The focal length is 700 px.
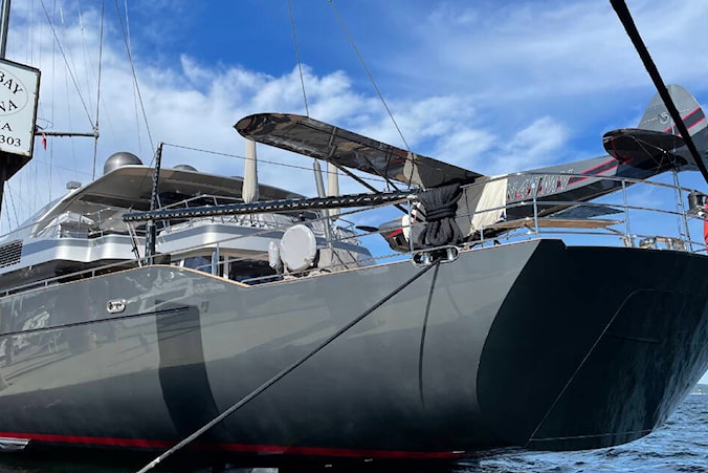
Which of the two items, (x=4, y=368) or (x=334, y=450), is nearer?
(x=334, y=450)

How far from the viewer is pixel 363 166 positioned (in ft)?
34.5

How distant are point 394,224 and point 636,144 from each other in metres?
3.42

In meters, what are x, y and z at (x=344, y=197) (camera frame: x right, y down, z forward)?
(-0.13, -0.51, 9.19)

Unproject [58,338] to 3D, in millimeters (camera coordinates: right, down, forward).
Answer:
(-4898, 1682, 11625)

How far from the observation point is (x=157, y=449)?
36.0ft

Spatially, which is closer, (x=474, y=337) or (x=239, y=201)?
(x=474, y=337)

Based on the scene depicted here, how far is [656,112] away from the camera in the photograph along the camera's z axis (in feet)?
33.4

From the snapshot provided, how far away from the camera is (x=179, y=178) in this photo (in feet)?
47.0

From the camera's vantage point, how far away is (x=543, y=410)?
312 inches

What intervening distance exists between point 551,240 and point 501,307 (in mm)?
879

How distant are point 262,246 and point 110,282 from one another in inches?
110

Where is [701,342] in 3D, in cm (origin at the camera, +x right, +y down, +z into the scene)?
(445, 136, 908)

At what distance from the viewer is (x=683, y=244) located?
8.31m

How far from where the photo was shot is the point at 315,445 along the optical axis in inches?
363

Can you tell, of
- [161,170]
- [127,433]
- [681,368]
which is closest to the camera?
[681,368]

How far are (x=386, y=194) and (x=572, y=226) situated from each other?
2.30 meters

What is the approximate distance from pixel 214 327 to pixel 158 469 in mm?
3282

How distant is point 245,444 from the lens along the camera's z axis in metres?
9.87

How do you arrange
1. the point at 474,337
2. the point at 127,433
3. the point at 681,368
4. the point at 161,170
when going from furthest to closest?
the point at 161,170, the point at 127,433, the point at 681,368, the point at 474,337

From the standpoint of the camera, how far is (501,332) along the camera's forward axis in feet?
24.7

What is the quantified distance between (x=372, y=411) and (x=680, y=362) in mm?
3973

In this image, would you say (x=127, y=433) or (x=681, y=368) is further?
(x=127, y=433)
